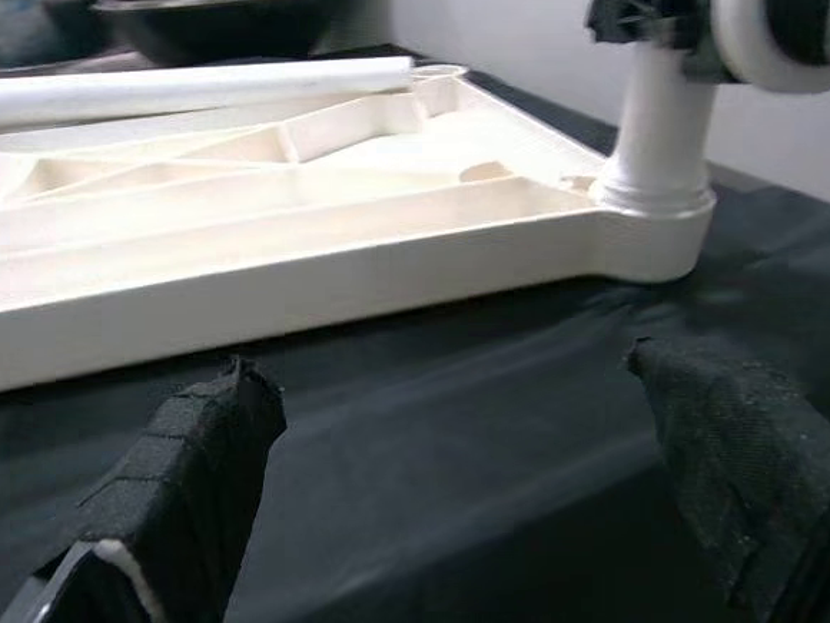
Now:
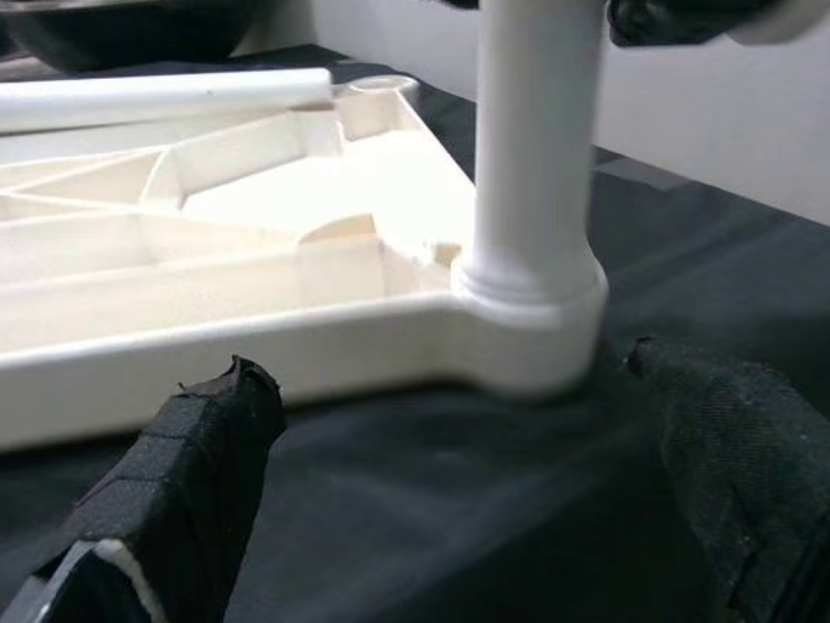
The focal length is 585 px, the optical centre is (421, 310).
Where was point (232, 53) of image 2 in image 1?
[311, 52]
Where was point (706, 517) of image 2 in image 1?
on the gripper
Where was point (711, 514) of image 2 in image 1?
on the gripper
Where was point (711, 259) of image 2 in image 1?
[804, 255]
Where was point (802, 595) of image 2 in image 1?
on the gripper
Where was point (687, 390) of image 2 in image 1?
on the gripper
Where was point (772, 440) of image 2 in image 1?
on the gripper
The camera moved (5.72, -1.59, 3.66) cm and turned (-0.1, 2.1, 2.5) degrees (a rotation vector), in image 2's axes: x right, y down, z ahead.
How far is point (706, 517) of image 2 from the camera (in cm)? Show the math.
Same point in image 1: it moves with the camera, so can't triangulate
Estimated depth ≈ 8.1 cm
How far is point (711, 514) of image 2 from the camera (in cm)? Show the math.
Same point in image 1: it moves with the camera, so can't triangulate
Estimated depth ≈ 7.9 cm
